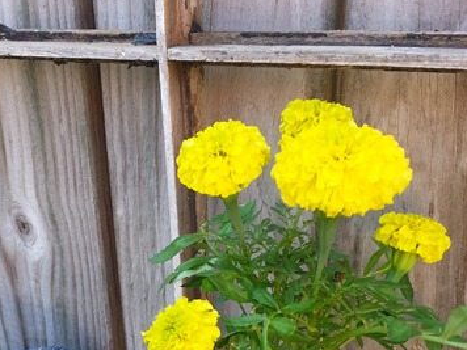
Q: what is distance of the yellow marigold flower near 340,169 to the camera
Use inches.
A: ~20.8 in
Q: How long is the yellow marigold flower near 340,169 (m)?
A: ~0.066 m
